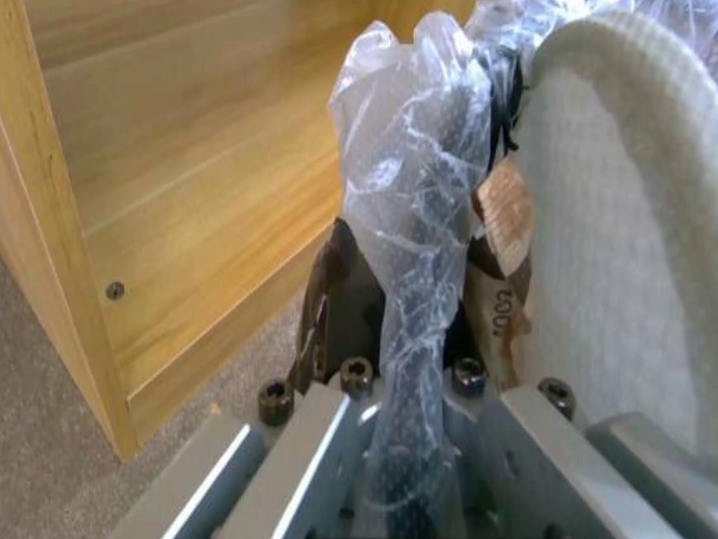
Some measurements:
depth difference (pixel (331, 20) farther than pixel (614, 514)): 57.7 cm.
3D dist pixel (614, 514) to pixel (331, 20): 66.9 cm.
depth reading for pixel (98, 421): 36.0 cm.
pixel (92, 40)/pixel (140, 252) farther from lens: Pixel (92, 40).
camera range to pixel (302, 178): 46.7 cm.
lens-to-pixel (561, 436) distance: 8.1 cm.
